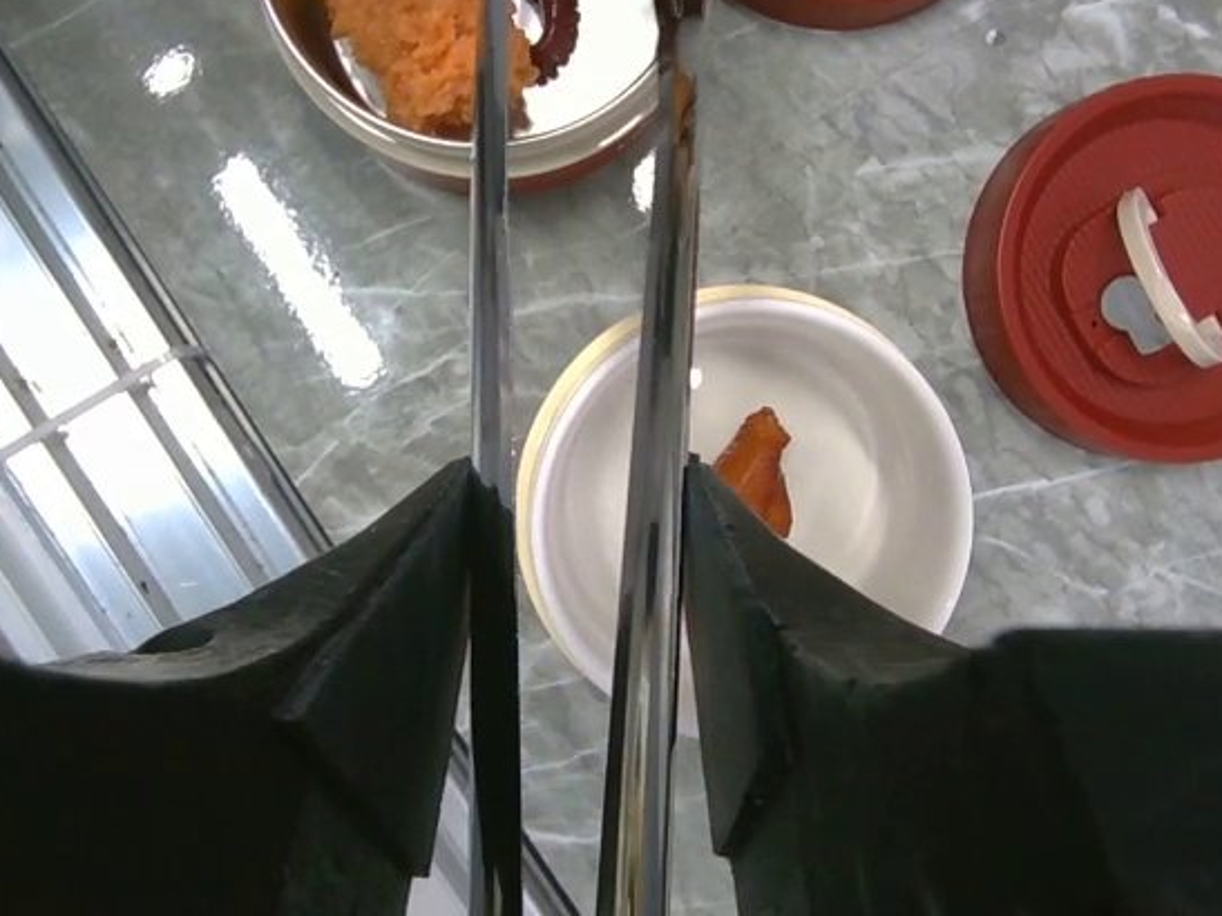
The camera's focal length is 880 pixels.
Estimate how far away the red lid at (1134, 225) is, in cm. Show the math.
Actual size ≈ 10.9 cm
Edge pixels: (1134, 83), (1134, 456)
Size in pixels = 456 - 83 = 373 px
Depth = focal length · actual size / size in pixels = 880 · 10.9 / 373 = 25.7 cm
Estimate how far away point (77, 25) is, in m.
0.26
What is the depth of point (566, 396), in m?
0.22
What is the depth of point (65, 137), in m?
0.26
